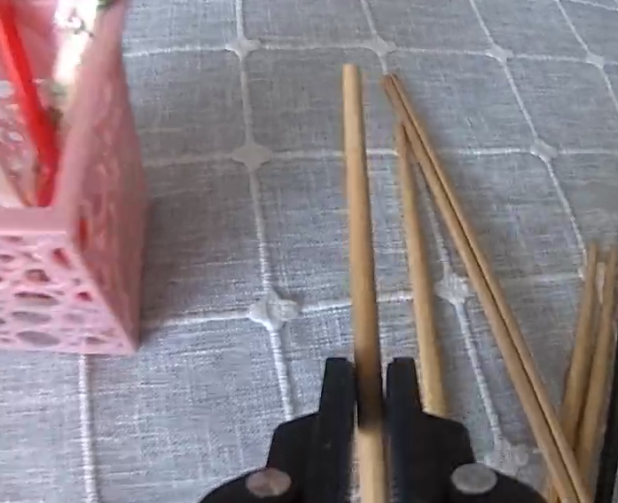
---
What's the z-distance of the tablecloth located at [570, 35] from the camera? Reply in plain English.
12.0 inches, roughly.
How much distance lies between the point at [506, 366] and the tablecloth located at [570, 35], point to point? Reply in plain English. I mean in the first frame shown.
Roughly 9.2 inches.
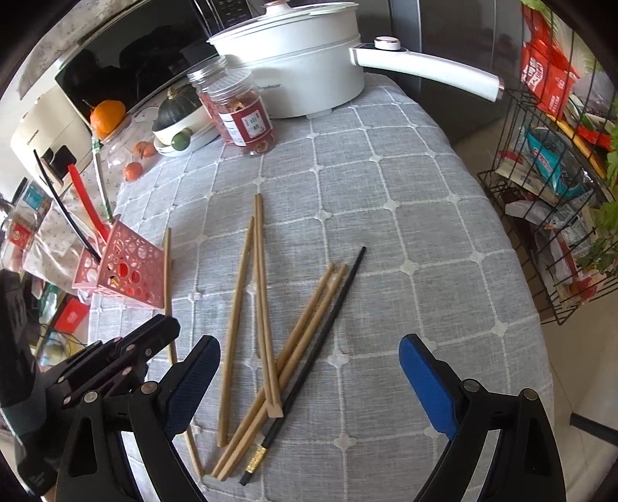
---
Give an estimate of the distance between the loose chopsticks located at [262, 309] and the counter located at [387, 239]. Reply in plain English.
Roughly 5.0 inches.
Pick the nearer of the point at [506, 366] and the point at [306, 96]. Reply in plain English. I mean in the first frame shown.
The point at [506, 366].
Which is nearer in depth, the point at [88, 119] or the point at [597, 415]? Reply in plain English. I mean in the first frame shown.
It's the point at [88, 119].
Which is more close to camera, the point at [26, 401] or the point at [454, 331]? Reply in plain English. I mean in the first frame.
Going with the point at [26, 401].
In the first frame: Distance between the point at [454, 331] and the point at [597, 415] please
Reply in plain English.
Roughly 2.7 inches.
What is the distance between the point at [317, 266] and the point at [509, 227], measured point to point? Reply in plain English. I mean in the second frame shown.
Somewhere around 13.9 inches.
